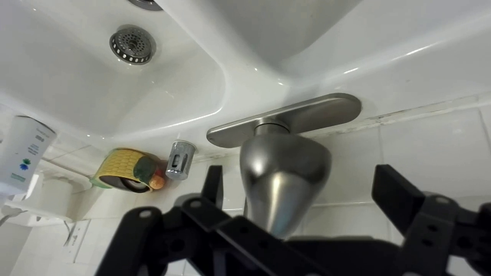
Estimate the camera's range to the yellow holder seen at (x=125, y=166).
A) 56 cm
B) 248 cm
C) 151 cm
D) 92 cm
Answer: A
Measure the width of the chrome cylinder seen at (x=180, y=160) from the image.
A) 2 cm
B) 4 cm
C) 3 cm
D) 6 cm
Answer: B
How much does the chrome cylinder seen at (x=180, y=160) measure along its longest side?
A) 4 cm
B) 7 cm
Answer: B
